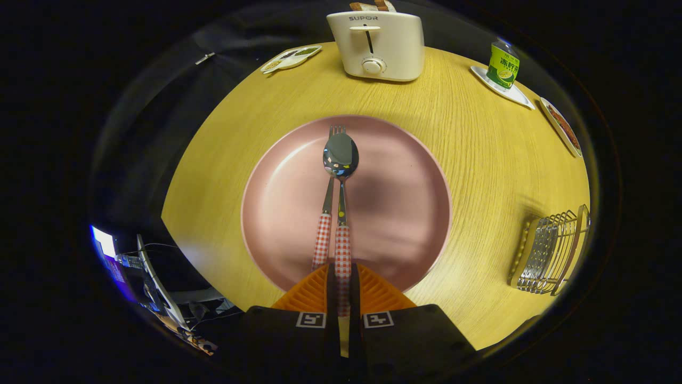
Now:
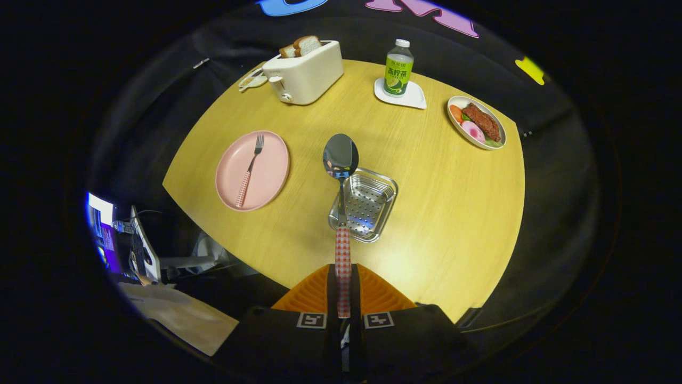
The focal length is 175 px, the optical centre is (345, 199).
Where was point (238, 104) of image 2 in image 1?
[266, 90]
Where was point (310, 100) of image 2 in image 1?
[414, 74]
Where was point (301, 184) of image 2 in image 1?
[466, 233]
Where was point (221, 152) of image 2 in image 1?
[246, 164]
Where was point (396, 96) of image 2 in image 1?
[504, 89]
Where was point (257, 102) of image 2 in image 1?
[301, 81]
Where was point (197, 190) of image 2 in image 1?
[207, 241]
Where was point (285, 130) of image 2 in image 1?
[388, 118]
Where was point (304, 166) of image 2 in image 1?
[462, 194]
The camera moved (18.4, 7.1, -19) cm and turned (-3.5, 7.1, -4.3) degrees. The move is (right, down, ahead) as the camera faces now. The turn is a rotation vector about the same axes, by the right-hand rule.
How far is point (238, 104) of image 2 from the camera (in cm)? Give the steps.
Match in image 1: (266, 90)
Lens distortion: too large to triangulate
Estimated depth: about 42.6 cm
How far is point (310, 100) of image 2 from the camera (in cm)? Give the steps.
Match in image 1: (414, 74)
Lens distortion: too large to triangulate
Estimated depth: about 37.1 cm
